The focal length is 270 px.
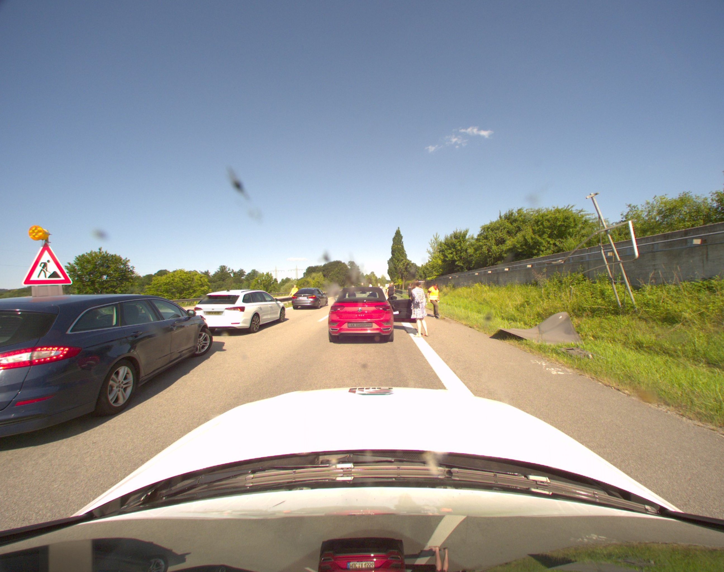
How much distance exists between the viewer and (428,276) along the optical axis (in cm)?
4623

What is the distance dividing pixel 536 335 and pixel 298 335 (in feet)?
23.4

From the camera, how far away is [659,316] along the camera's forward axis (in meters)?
6.82

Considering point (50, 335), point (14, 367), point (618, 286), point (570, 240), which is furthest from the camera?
point (570, 240)

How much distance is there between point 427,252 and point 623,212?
32.1 meters

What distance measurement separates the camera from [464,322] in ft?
35.6

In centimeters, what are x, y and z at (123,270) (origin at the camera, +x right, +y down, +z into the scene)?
(-2910, -165, 3229)

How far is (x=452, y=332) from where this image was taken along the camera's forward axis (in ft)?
28.7

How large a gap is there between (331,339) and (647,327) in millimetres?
8002

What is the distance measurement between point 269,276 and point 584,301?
73267 mm

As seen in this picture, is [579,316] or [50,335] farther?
[579,316]

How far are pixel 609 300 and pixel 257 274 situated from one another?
72.4 m

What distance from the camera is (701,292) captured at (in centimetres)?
655

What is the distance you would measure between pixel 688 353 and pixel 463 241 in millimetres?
25447

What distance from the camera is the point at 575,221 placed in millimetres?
14791

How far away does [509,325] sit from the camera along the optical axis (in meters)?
10.1

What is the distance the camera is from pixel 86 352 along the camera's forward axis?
9.62 feet

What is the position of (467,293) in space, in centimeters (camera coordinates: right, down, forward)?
(781, 68, 2105)

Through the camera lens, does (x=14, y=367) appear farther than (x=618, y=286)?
No

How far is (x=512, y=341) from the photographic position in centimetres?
716

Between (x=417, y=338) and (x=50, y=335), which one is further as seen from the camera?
(x=417, y=338)

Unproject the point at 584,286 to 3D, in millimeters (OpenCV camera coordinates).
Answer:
(7923, 61, 9891)

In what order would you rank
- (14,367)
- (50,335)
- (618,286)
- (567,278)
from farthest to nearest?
(567,278) → (618,286) → (50,335) → (14,367)
